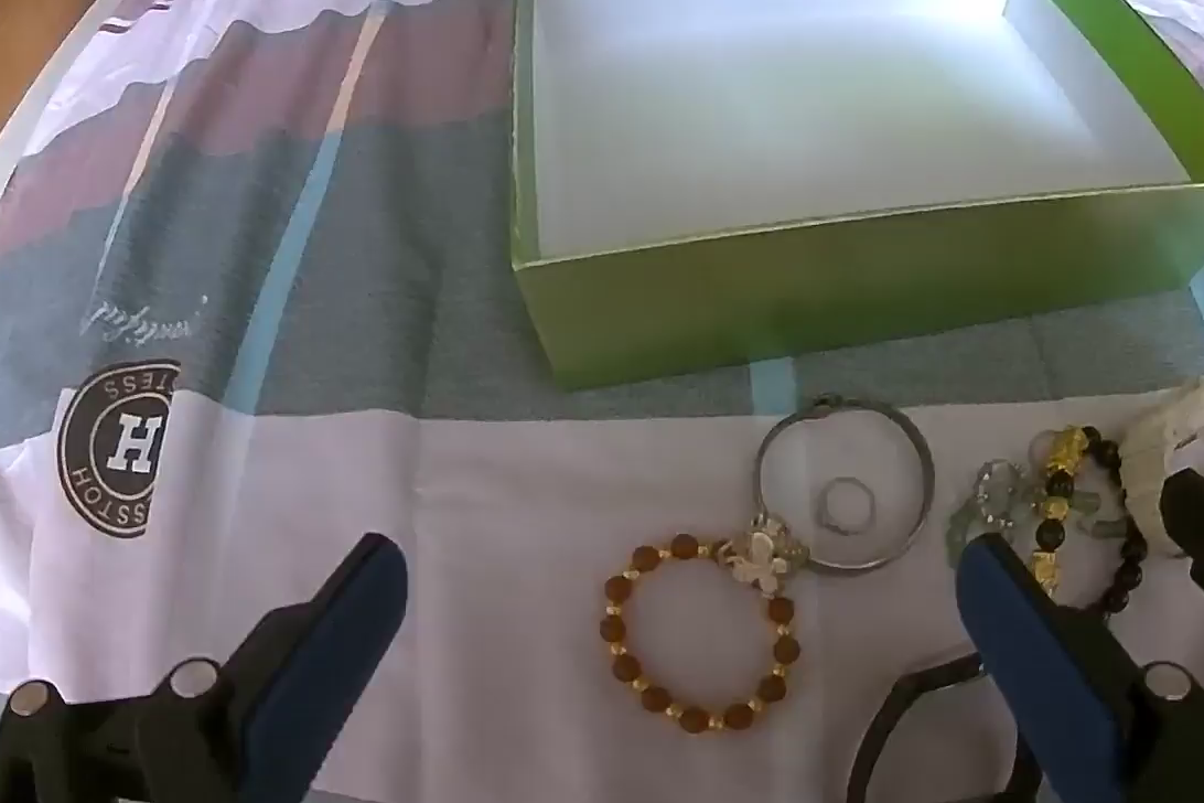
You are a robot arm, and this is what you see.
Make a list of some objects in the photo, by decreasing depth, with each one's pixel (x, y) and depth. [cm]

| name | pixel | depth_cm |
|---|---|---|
| black beaded bracelet | [1067, 449] | 20.1 |
| brown beaded bracelet | [778, 609] | 19.4 |

